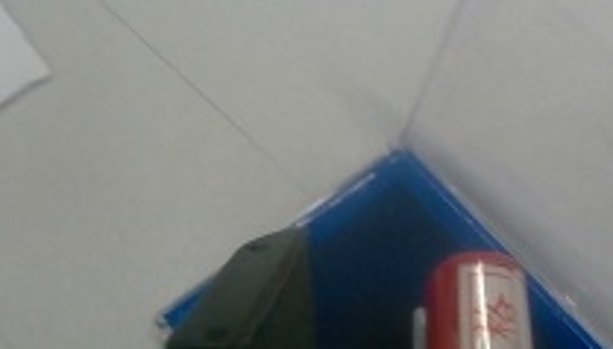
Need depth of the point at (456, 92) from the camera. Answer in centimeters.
Seen from the camera, the point at (456, 92) lies at a depth of 21.7 centimeters.

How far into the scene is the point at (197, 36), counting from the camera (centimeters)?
The point at (197, 36) lies at roughly 24.2 centimeters from the camera.

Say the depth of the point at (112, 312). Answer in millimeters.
The z-distance from the camera to the point at (112, 312) is 193 millimeters.

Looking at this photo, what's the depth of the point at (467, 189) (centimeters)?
The camera is separated from the point at (467, 189) by 19.9 centimeters.

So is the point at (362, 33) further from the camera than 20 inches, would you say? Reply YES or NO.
NO

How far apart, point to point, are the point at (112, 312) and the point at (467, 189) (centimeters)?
The point at (112, 312) and the point at (467, 189) are 11.2 centimeters apart.

